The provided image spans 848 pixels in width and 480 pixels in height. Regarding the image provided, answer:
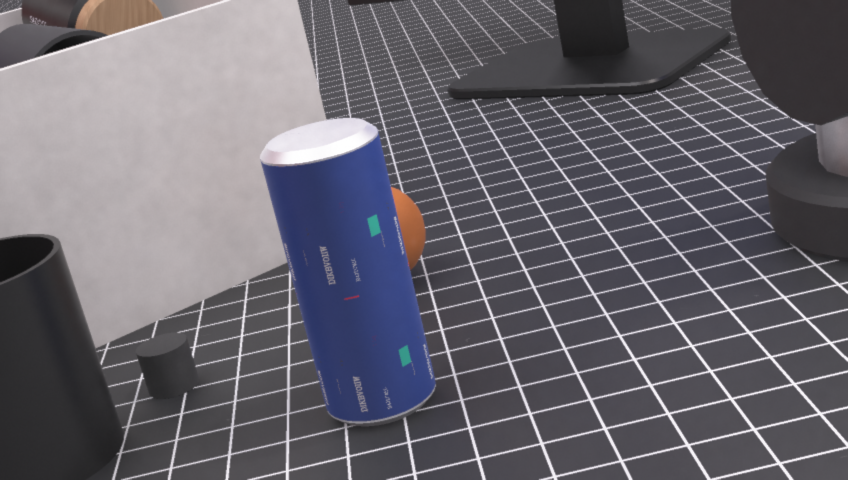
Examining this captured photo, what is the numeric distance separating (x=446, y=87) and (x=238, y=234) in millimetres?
434

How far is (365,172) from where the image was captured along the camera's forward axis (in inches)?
20.62

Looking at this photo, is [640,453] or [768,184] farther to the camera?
[768,184]

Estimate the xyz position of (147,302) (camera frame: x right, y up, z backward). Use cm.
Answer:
(-16.6, -3.8, -73.8)

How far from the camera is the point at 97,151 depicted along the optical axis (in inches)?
27.73

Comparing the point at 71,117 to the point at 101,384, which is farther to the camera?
the point at 71,117

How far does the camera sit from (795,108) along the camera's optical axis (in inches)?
24.59

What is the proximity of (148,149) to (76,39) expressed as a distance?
122mm

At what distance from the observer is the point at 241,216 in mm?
767

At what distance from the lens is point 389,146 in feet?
3.292

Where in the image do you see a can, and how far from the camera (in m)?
(349, 269), 0.531 m

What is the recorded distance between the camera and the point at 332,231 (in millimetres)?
524

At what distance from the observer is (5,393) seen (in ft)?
1.784

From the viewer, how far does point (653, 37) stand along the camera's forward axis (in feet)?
3.694

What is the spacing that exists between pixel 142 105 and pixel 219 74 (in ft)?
0.174

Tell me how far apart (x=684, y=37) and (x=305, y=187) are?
2.190ft

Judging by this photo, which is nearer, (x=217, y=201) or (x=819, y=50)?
(x=819, y=50)

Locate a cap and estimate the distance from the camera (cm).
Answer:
(167, 365), 63.0 cm

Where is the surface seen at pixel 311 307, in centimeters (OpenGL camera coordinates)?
(-5.0, -3.0, -54.4)
